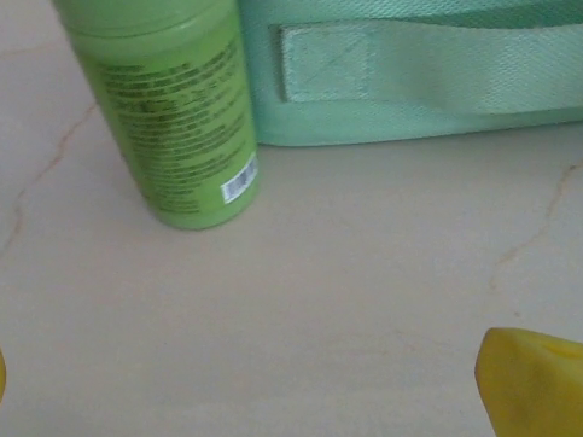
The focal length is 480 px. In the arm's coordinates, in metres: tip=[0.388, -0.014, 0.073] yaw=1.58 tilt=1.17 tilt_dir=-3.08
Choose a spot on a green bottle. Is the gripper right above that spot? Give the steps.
Green bottle: pixel (163, 70)
Going straight down, the gripper lands at: (261, 429)
Gap right in the picture ≈ -0.017 m
Gap up in the picture ≈ 0.068 m
Picture right, in the arm's axes = (cos(yaw), sin(yaw)) = (cos(1.58), sin(1.58)) = (-0.009, 1.000)
Picture up, in the arm's axes = (-sin(yaw), cos(yaw)) = (-1.000, -0.009)
Move = gap right × picture right + gap up × picture up = -0.017 × (-0.009, 1.000) + 0.068 × (-1.000, -0.009) = (-0.068, -0.018) m
Goal = tip + move = (0.388, -0.014) + (-0.068, -0.018) = (0.320, -0.032) m
Length of the move = √((-0.068)² + (-0.018)²) = 0.070 m
Lined up (within 0.02 m)? 0.070 ≥ 0.02, so no
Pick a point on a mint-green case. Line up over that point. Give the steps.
Mint-green case: pixel (423, 47)
Going straight down, the gripper lands at: (261, 429)
Gap right in the picture ≈ 0.060 m
Gap up in the picture ≈ 0.095 m
Picture right, in the arm's axes = (cos(yaw), sin(yaw)) = (cos(1.58), sin(1.58)) = (-0.009, 1.000)
Picture up, in the arm's axes = (-sin(yaw), cos(yaw)) = (-1.000, -0.009)
Move = gap right × picture right + gap up × picture up = 0.060 × (-0.009, 1.000) + 0.095 × (-1.000, -0.009) = (-0.096, 0.059) m
Goal = tip + move = (0.388, -0.014) + (-0.096, 0.059) = (0.292, 0.045) m
Length of the move = √((-0.096)² + 0.059²) = 0.113 m
Lined up already (within 0.02 m)? 0.113 ≥ 0.02, so no
